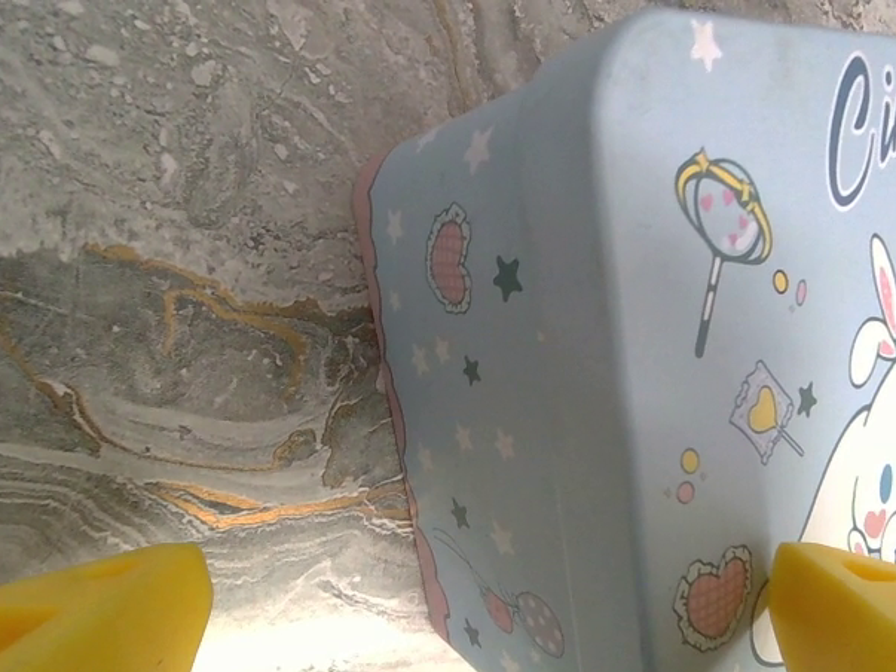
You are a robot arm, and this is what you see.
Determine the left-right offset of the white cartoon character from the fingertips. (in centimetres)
right by 7.6 centimeters

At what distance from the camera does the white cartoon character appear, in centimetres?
11.1 centimeters

